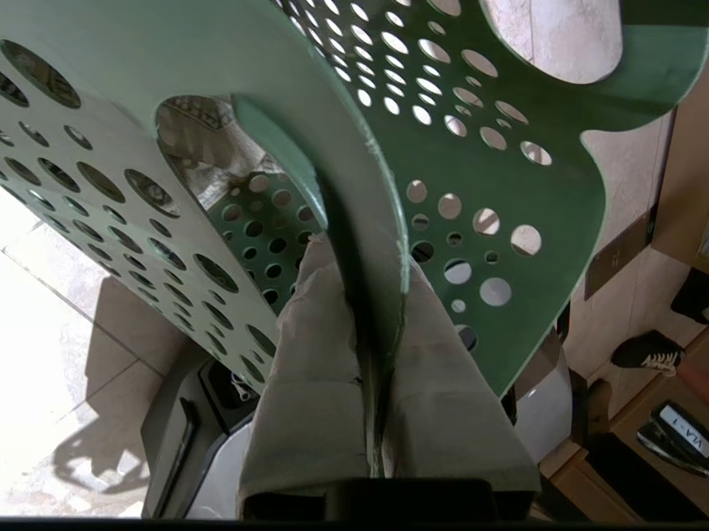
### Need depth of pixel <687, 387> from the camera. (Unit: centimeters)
The depth is 164.7 centimeters.

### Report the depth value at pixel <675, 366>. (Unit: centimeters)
Roughly 166.5 centimeters from the viewpoint.

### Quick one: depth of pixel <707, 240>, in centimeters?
112.3 centimeters from the camera.

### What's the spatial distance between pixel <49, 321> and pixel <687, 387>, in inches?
73.4 inches or so.

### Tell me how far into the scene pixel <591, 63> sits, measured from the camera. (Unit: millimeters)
Its depth is about 825 millimeters.

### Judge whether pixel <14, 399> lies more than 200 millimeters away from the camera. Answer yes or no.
yes

